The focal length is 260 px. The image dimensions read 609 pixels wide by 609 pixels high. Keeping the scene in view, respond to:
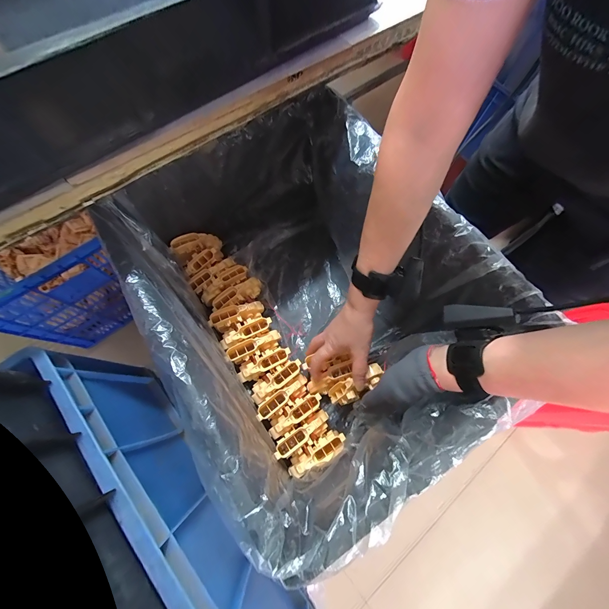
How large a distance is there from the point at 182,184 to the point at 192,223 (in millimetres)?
88

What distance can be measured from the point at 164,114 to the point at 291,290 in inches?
13.91

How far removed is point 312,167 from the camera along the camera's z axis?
483 mm

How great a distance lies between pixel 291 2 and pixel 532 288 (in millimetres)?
429

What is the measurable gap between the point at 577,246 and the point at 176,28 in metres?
0.59

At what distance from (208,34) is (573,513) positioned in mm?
1381

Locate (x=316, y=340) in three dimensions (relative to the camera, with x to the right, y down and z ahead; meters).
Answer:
(0.020, 0.061, 0.447)

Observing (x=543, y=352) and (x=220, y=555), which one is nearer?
(x=543, y=352)

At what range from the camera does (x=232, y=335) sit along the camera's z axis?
472 millimetres

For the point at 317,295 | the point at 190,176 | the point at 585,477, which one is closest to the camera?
the point at 190,176

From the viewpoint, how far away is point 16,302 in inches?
26.73

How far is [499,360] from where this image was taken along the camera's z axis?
247 millimetres

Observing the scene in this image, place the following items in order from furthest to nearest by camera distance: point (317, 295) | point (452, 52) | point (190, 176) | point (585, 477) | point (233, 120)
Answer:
point (585, 477), point (317, 295), point (190, 176), point (233, 120), point (452, 52)

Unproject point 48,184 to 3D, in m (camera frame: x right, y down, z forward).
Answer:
(-0.264, -0.124, 0.270)

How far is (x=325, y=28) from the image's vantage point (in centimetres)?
34.5

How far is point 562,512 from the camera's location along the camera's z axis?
31.21 inches

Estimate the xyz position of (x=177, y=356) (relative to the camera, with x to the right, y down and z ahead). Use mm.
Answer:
(-142, 58, 294)

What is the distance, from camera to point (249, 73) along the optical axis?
32.5 cm

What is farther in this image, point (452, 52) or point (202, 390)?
point (202, 390)

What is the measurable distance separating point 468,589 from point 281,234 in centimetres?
109.6

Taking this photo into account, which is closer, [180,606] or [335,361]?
[180,606]

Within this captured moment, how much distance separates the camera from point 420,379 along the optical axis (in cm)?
30.7

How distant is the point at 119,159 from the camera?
29.3 centimetres
